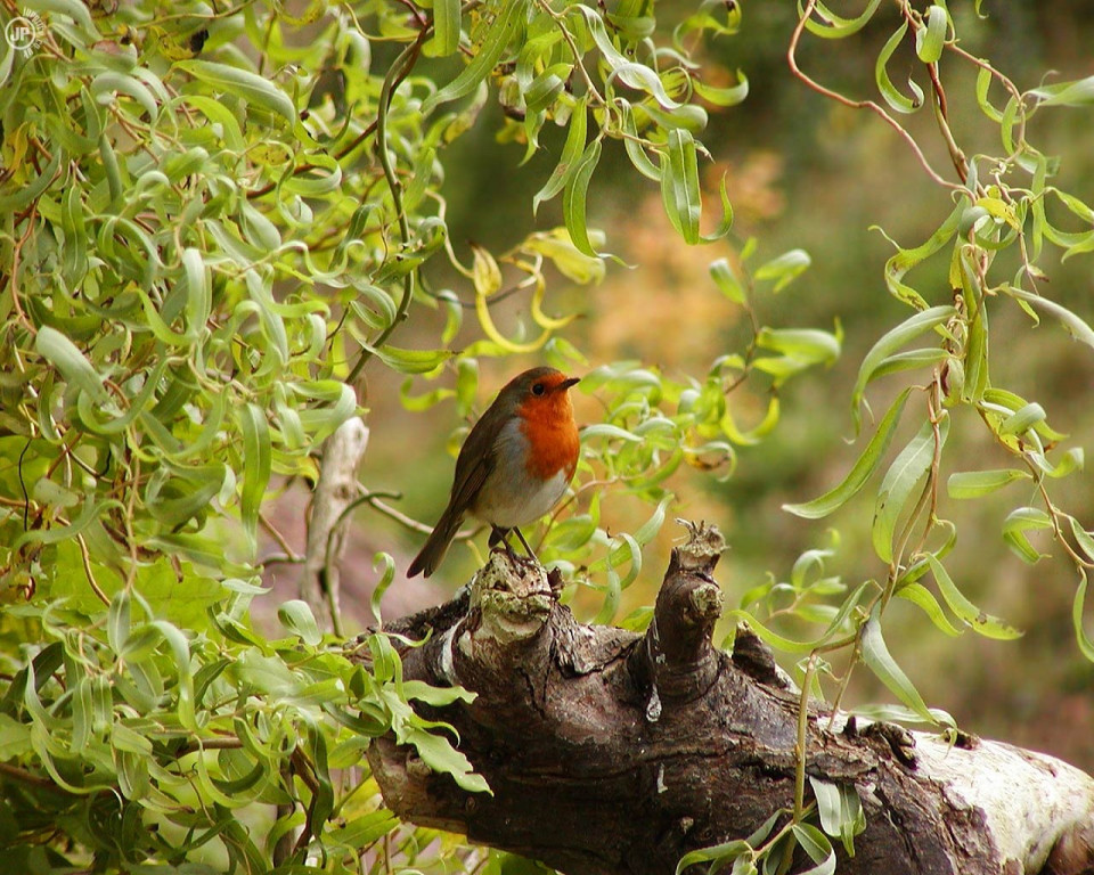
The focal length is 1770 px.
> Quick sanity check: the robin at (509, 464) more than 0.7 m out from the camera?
Yes
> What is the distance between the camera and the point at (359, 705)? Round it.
74 cm
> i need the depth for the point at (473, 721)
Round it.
80 cm
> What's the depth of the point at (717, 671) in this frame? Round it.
80 cm
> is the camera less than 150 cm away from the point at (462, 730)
Yes
